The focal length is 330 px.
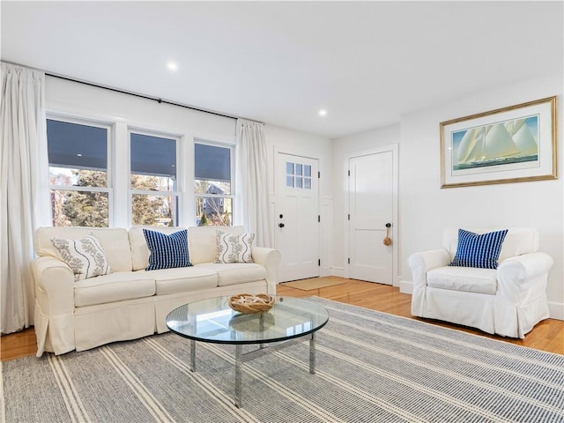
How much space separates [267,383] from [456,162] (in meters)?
3.43

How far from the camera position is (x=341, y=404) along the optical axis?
1718 mm

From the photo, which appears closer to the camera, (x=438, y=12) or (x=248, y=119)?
(x=438, y=12)

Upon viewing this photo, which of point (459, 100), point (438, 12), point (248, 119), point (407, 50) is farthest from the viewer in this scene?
point (248, 119)

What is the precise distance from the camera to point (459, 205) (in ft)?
13.1

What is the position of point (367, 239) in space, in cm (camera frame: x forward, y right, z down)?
(533, 137, 45)

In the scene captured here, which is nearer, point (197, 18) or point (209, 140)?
point (197, 18)

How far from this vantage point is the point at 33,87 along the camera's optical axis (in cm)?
315

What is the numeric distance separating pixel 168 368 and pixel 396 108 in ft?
12.8

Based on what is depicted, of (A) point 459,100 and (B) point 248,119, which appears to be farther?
(B) point 248,119

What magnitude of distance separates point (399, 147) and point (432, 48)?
223 centimetres

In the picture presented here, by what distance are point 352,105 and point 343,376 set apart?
3234mm

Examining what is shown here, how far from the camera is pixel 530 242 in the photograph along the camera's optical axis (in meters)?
3.22

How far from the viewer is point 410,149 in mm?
4504

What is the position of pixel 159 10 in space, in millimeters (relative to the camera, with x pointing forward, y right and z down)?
(2264, -836, -1378)

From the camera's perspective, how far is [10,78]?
302 centimetres

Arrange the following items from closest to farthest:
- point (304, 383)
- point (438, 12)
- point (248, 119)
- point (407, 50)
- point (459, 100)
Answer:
point (304, 383), point (438, 12), point (407, 50), point (459, 100), point (248, 119)

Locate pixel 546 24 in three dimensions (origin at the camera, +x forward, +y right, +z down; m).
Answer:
(2.45, 1.96, -1.39)

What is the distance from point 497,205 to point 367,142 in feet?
7.34

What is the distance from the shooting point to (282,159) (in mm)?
5219

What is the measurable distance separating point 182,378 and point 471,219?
138 inches

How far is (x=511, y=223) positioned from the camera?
356 cm

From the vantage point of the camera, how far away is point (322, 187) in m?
5.75
